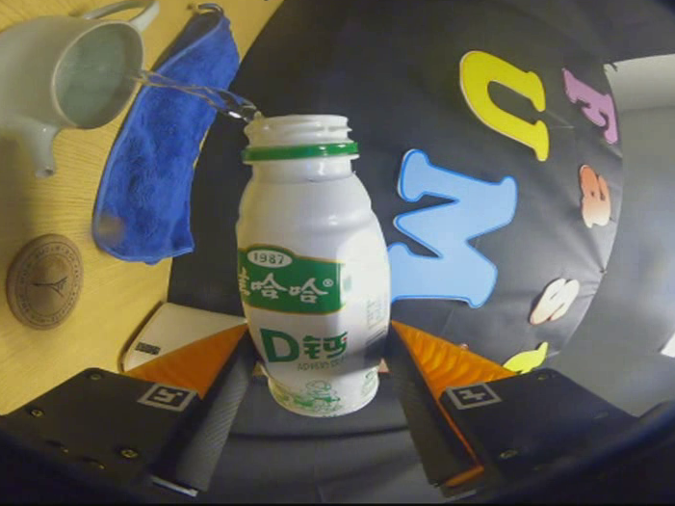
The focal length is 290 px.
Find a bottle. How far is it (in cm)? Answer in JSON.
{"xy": [314, 258], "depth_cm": 9.3}
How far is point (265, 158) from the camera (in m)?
0.094
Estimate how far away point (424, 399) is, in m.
0.074
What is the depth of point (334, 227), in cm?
9.4
